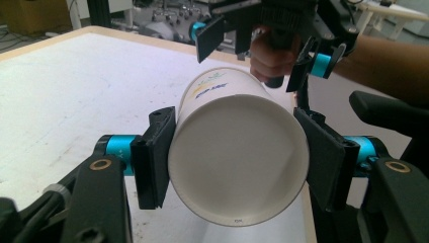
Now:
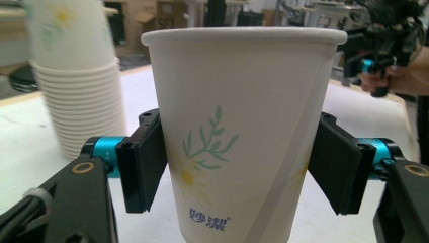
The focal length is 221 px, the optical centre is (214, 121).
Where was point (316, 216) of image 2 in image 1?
out of view
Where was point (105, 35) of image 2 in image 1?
out of view
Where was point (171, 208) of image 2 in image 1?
out of view
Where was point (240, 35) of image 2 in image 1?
out of view
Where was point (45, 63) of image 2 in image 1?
out of view
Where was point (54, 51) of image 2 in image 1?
out of view
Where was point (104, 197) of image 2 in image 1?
on the gripper
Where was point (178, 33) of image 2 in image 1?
out of view
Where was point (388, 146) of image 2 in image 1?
on the gripper
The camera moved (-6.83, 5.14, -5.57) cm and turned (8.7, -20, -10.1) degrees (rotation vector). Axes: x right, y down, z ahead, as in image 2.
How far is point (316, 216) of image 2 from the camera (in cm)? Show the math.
Same point in image 1: out of view, so can't triangulate
Depth ≈ 20.4 cm
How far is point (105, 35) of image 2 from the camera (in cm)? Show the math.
Same point in image 1: out of view, so can't triangulate
Depth ≈ 20.1 cm
